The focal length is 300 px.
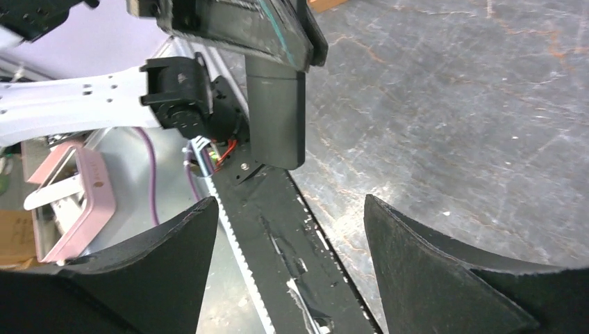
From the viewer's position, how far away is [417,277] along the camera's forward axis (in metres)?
0.09

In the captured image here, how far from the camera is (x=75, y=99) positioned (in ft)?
1.11

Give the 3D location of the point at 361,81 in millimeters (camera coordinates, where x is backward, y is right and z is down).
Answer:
(-385, 88, -111)

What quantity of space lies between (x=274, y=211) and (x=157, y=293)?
32.5 centimetres

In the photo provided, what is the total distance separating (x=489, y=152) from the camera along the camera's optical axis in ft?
0.97

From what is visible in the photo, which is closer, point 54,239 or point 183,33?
point 183,33

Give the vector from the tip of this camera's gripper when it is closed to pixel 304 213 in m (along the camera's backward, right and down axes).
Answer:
(-0.234, 0.016, 0.042)

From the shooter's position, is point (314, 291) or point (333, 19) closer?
point (314, 291)

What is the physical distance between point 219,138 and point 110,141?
1.246ft

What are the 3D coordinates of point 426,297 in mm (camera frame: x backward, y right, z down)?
(-80, 36, 35)

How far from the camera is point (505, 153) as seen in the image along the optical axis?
0.947ft

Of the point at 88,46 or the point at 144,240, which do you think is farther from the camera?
the point at 88,46

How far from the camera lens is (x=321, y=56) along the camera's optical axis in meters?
0.17

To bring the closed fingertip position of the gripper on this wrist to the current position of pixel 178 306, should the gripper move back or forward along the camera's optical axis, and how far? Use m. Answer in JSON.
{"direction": "back", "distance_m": 0.053}

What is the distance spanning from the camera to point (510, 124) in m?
0.29

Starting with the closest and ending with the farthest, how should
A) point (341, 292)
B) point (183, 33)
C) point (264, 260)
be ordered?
point (183, 33), point (341, 292), point (264, 260)

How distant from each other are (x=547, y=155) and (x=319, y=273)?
25.8cm

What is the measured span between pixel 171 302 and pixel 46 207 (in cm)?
78.2

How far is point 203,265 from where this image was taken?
0.405 ft

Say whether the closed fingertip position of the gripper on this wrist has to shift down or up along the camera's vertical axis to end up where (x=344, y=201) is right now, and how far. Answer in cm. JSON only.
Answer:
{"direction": "down", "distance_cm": 2.4}

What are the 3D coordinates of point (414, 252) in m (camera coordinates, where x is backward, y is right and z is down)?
(-0.087, 0.035, 0.025)

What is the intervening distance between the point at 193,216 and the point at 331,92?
0.33 metres

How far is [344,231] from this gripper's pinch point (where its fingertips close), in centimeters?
22.1

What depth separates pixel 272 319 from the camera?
0.37 m

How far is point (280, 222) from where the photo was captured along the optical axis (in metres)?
0.40

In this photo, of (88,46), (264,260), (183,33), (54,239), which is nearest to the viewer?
(183,33)

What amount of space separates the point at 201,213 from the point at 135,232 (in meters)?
0.51
